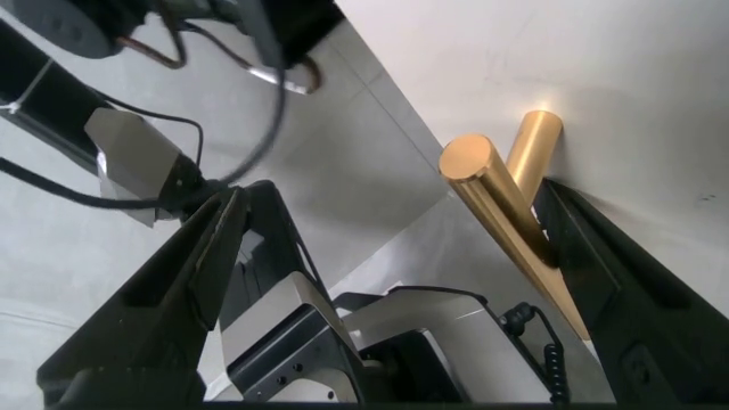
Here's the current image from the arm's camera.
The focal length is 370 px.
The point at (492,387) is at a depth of 0.578 m.
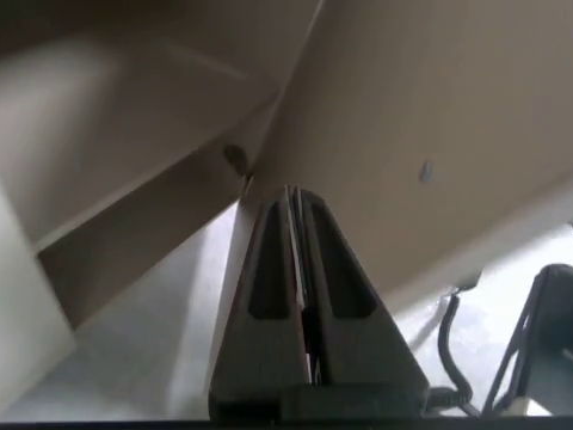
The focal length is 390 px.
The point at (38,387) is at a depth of 0.617 m.
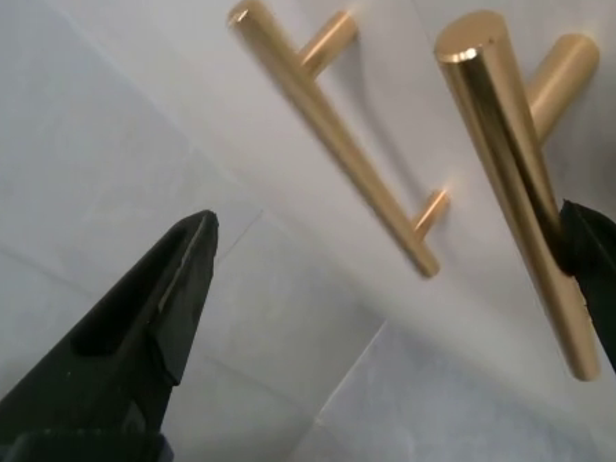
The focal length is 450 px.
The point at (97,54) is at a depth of 0.467 m.
